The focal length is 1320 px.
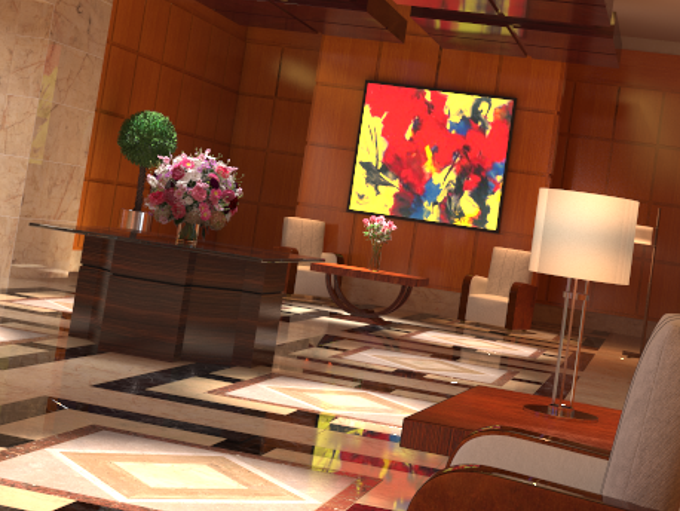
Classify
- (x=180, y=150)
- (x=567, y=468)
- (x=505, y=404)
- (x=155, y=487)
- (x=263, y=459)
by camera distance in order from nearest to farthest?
(x=567, y=468) → (x=505, y=404) → (x=155, y=487) → (x=263, y=459) → (x=180, y=150)

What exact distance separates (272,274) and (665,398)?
20.6 ft

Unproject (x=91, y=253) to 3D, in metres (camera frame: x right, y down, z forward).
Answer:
(-1.70, -0.02, 9.12)

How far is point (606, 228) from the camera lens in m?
4.26

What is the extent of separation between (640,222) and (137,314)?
37.0ft

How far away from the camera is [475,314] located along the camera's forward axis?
15.8 metres

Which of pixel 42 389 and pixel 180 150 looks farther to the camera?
pixel 180 150

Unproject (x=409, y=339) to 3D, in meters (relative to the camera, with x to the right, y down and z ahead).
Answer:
(0.66, 0.79, 12.75)

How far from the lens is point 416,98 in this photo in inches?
664

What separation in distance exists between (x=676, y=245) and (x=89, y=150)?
824cm

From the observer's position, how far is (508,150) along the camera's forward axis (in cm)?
1658

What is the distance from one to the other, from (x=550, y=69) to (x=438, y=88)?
57.2 inches

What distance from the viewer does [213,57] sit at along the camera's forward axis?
18.5 metres

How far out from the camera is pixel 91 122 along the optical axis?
14293 millimetres

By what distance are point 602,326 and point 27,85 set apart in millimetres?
9126

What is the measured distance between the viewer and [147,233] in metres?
9.65

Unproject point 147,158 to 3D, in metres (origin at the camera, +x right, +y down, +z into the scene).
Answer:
(-2.20, -1.12, 15.09)

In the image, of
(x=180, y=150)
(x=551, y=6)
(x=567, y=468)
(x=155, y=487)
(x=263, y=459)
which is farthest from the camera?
(x=180, y=150)

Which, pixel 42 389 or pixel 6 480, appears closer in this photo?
pixel 6 480

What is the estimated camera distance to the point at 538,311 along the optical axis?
18775mm

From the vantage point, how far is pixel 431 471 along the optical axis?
6.08 metres

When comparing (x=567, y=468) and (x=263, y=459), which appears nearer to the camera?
(x=567, y=468)

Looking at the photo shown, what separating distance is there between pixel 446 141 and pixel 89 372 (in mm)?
9776
